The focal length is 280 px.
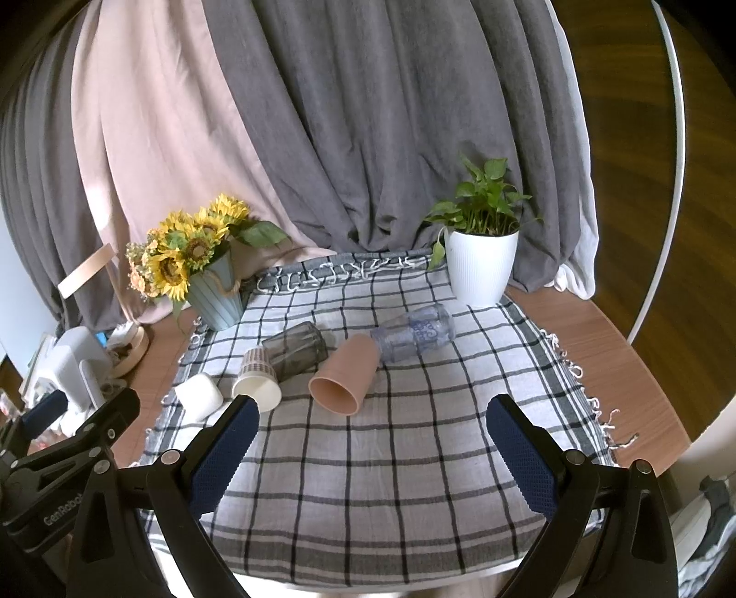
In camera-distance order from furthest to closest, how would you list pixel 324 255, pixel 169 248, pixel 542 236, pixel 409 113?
pixel 324 255
pixel 542 236
pixel 409 113
pixel 169 248

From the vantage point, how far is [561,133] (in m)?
0.338

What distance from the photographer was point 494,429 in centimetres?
9.8

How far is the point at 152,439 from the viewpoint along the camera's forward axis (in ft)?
1.132

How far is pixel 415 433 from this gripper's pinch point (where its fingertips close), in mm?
244

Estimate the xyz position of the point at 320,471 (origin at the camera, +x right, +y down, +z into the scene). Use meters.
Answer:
(-0.064, 0.193, 0.310)

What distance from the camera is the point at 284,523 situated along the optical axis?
254 millimetres

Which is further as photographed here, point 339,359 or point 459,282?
point 459,282

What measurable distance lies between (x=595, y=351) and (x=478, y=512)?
0.348 meters

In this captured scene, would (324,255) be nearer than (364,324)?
No

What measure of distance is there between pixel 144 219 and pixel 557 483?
2.534ft

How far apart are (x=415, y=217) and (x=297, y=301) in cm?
31.4

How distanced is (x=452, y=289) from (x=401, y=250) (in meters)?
0.160

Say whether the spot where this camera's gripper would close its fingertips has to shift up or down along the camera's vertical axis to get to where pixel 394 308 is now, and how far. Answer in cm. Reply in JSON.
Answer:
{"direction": "up", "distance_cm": 5.1}

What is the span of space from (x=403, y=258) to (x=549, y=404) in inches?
17.65

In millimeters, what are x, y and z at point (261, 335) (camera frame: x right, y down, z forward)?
(-221, 38, 537)

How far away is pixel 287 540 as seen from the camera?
0.236 m

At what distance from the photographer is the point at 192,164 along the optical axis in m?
0.463

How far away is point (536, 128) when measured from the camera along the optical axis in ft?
1.123

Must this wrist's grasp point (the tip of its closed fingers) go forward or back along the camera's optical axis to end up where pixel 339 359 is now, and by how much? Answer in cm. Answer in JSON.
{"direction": "forward", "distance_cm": 24.2}

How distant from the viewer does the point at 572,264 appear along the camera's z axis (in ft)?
1.670

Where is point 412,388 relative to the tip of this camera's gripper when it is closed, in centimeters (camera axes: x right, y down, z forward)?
(5.7, 6.7, 26.8)

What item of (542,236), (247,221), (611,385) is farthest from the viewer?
(247,221)

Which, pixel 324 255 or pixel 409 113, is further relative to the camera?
pixel 324 255

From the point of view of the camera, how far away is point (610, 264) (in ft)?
1.337

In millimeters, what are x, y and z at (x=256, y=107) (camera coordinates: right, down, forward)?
(-229, -412, 413)

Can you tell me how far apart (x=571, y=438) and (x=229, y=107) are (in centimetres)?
86.7
